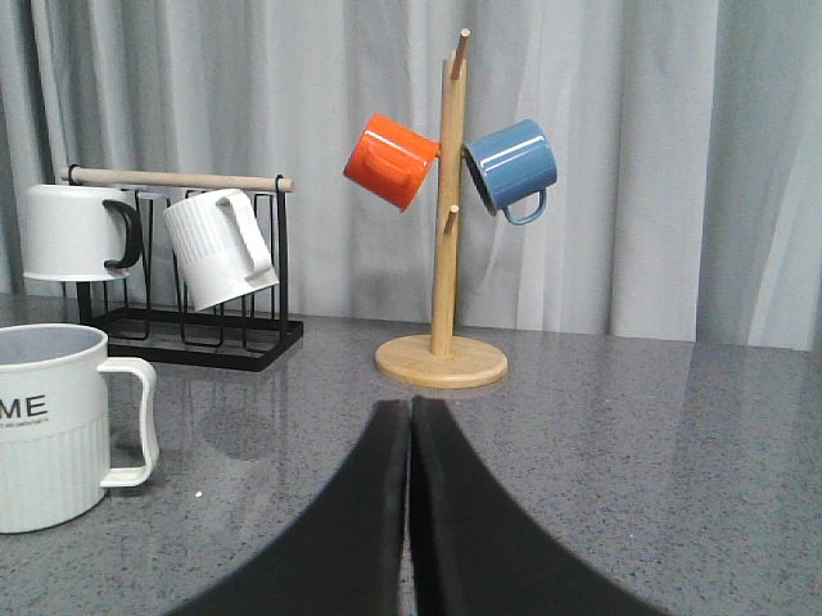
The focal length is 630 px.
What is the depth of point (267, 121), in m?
0.775
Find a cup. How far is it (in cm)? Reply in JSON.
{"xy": [58, 425], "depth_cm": 33.7}
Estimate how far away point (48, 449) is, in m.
0.335
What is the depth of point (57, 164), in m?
0.838
